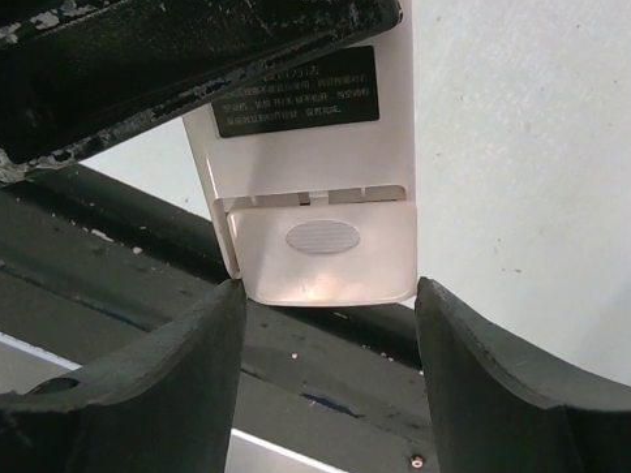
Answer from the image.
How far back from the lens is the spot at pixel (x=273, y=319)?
35.5 cm.

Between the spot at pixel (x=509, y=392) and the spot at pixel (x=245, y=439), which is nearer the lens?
The spot at pixel (x=509, y=392).

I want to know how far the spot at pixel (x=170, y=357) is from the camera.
8.9 cm.

